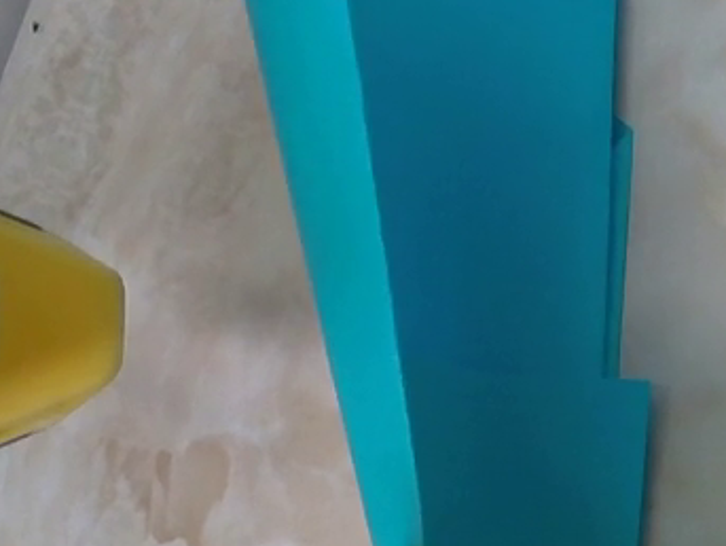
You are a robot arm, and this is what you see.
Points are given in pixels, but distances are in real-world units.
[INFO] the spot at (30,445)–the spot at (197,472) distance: 129mm
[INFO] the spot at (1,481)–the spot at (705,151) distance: 284mm
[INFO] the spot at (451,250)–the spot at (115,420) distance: 154mm
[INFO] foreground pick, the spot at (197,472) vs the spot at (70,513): The spot at (197,472)
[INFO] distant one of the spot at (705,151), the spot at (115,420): The spot at (115,420)
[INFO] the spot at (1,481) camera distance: 310mm
